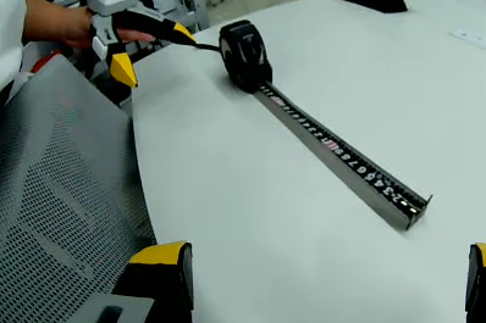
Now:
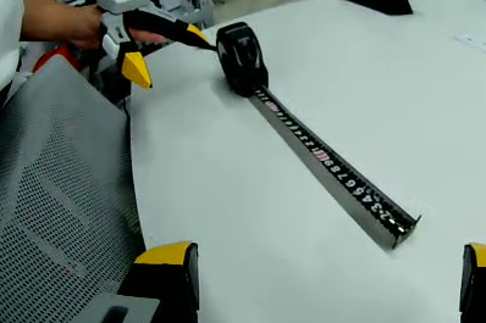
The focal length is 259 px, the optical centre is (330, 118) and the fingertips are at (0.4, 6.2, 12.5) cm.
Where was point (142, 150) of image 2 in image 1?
[145, 149]
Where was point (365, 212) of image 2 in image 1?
[378, 195]
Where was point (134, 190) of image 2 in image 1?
[142, 188]
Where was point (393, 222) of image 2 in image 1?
[405, 203]
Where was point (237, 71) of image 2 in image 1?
[241, 67]
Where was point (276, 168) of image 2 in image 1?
[281, 161]
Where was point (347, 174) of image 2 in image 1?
[357, 162]
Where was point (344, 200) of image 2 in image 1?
[356, 185]
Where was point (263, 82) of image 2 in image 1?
[267, 78]
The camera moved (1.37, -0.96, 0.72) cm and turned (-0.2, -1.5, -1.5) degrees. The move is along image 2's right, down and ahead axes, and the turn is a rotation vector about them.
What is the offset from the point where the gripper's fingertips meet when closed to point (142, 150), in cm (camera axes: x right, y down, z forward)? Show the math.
In image 1: (145, 149)
Lens distortion: too large to triangulate
Depth by eye ≈ 24.8 cm
Right of the camera ≈ -22.4 cm
Down from the camera ≈ 3.8 cm
Offset = (right, down, depth) - fingertips = (-22.4, 3.8, 24.8) - (0.4, 6.2, 12.5) = (-22.8, -2.4, 12.3) cm
Would closing now pinch that exact spot? no
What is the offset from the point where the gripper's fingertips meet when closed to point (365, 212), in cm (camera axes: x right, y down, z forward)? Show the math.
In image 1: (378, 195)
Lens distortion: small
Without the rotation = (378, 195) rotated by (0.2, 1.5, 1.5) degrees = (383, 196)
Parallax in x = 383 - 365 = 18 px
Pixels from centre = 383 - 330 = 53 px
Depth = (focal length × move right - pixels from centre × move ahead) / parallax = (259 × 1.37 - 53 × 0.72) / 18 = (354.83 - 38.16) / 18 = 316.67 / 18 = 17.6 cm
Right of the camera ≈ 2.6 cm
Down from the camera ≈ 6.8 cm
Offset = (right, down, depth) - fingertips = (2.6, 6.8, 17.6) - (0.4, 6.2, 12.5) = (2.2, 0.6, 5.1) cm
Would closing now pinch that exact spot? no
